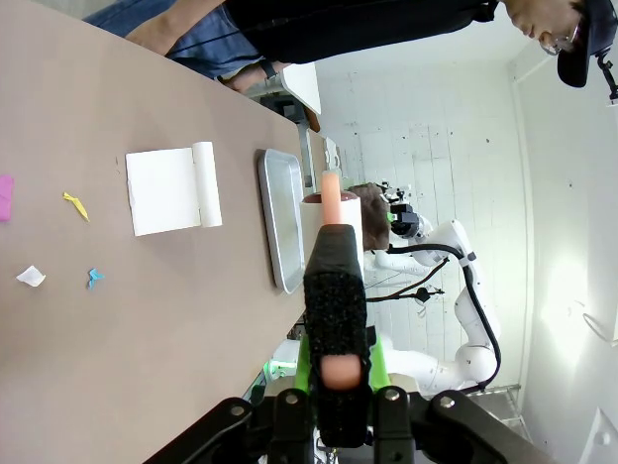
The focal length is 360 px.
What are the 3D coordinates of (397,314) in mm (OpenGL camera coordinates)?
(934, -869, -3647)

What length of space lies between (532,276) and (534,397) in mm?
1252

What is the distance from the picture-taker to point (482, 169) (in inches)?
129.08

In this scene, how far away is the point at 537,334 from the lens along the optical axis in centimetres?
296.5

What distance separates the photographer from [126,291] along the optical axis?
381 mm

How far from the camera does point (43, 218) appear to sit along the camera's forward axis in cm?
27.3

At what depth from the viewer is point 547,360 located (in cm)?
268.1

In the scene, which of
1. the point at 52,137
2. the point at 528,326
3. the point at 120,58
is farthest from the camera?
the point at 528,326

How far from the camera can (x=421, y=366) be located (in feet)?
3.27

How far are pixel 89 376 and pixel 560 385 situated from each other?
3349 millimetres

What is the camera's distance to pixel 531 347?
122.25 inches

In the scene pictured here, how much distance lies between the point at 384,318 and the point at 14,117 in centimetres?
375.7

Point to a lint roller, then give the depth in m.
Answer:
(334,284), 0.096 m

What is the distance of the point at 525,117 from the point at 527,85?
327mm

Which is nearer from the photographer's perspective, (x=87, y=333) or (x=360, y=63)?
(x=87, y=333)

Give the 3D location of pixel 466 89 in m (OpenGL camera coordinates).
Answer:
(1.601, 1.452, -3.227)

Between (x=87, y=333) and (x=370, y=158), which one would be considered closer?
(x=87, y=333)

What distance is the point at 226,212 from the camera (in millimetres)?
655
